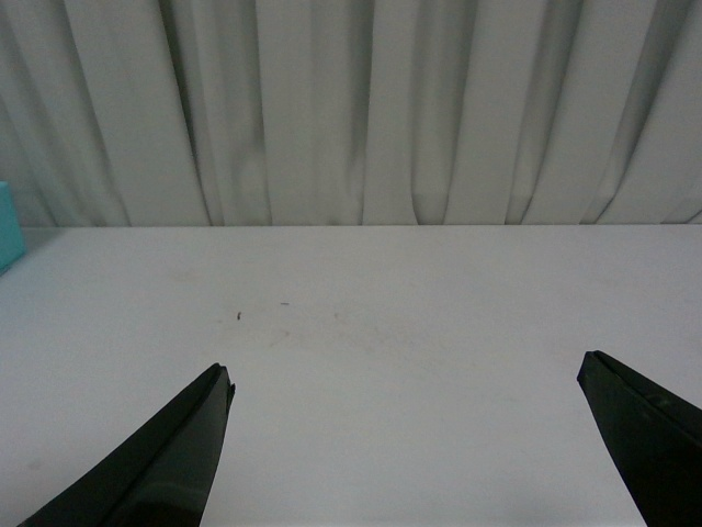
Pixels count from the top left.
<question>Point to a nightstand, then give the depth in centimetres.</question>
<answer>I don't see a nightstand.</answer>
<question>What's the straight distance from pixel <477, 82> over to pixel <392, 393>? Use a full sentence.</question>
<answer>The distance from pixel <477, 82> to pixel <392, 393> is 40.0 centimetres.</answer>
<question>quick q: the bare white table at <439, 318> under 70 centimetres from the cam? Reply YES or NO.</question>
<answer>YES</answer>
